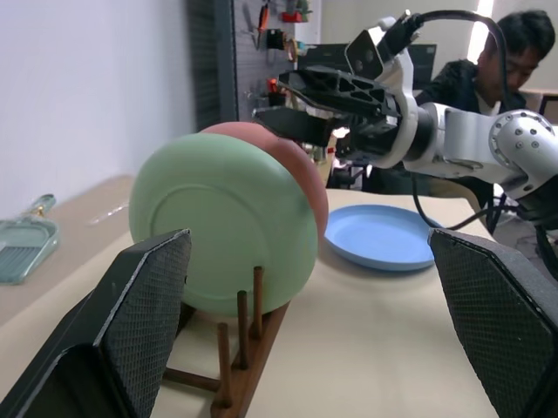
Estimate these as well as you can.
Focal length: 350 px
If I'm looking through this camera, how far away is the green plate at x=222, y=232? Use cm.

About 29.5 cm

Which is closer: the pink plate at x=307, y=175, the blue plate at x=384, y=237?

The pink plate

Estimate depth: point x=365, y=383. Use cm.

About 29.8 cm

Tell me how much more distant point x=21, y=283 is than point x=508, y=400. Use cm.

About 36.5 cm

Give me the range from the camera to point x=81, y=313. Use cm.

About 6.1 cm

Is point x=535, y=58 more than 49 cm from where the picture was taken?

Yes

What is the distance between the camera and point x=214, y=253? Use cm.

About 30.7 cm

